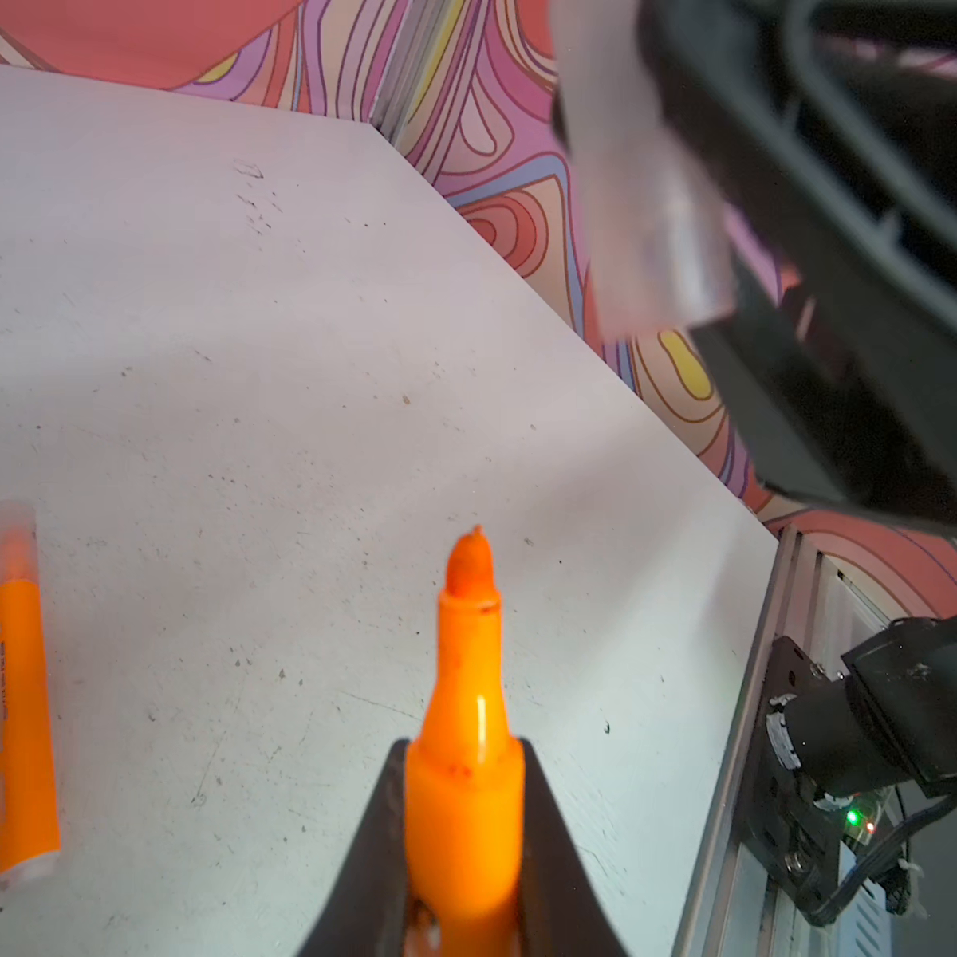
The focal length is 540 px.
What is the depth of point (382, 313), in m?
0.468
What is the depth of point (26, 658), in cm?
19.7
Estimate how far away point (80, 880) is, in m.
0.177
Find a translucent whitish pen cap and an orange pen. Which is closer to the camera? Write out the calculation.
Translucent whitish pen cap: at (11, 516), depth ~ 22.4 cm
Orange pen: at (462, 789), depth ~ 6.5 cm
Compare the depths: 6.5 < 22.4
Closer to the camera: orange pen
